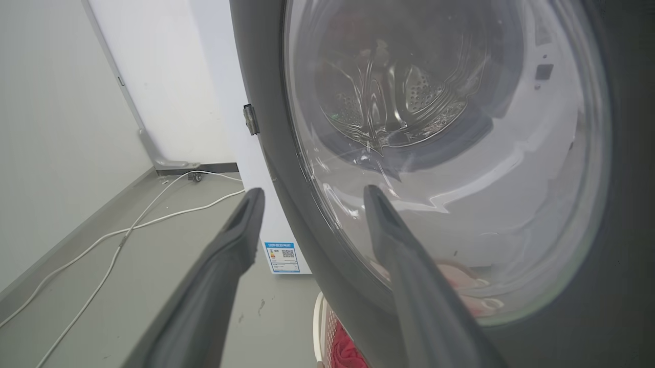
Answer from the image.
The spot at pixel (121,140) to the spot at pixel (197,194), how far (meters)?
About 0.366 m.
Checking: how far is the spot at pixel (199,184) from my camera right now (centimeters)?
Its depth is about 112.8 cm.
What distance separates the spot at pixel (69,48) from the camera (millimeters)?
I'd estimate 780 mm.
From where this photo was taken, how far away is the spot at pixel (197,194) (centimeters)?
That's 105.6 cm.
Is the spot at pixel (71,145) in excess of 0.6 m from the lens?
Yes.
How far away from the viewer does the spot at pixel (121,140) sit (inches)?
Maybe 38.8 in.
